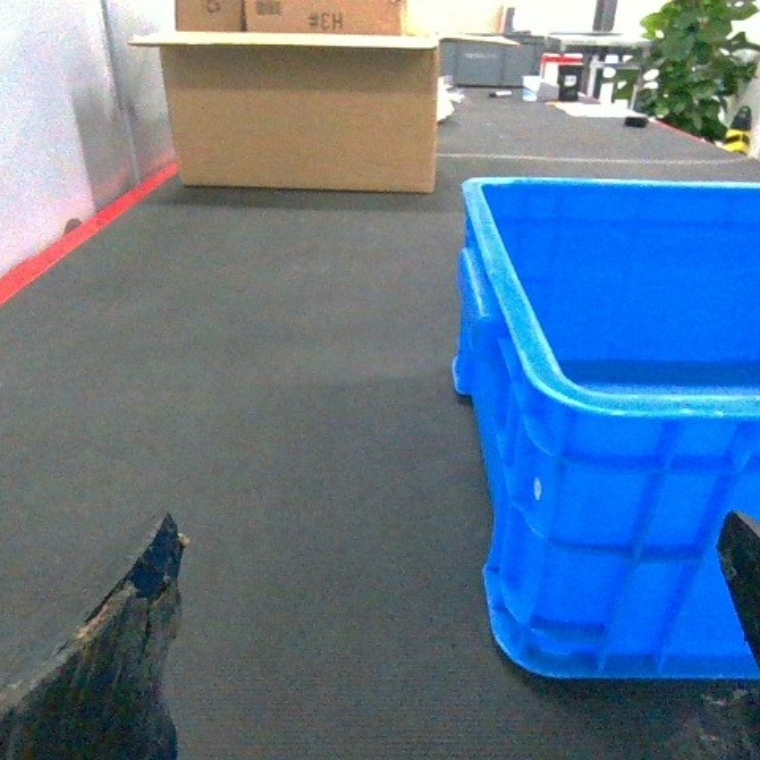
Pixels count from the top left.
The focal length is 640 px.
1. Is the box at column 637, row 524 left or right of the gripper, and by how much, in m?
Relative to the jaws, the side-to-side position of the box at column 637, row 524 is 0.090m to the right.
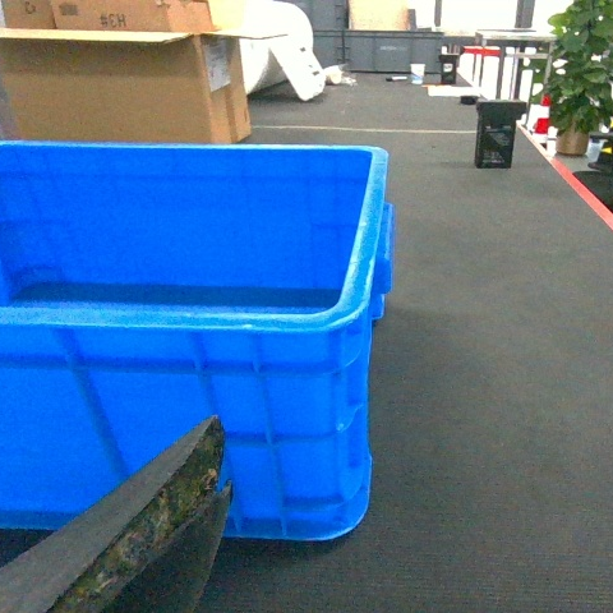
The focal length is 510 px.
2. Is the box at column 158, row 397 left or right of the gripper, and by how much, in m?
Relative to the jaws, the side-to-side position of the box at column 158, row 397 is 0.125m to the left.
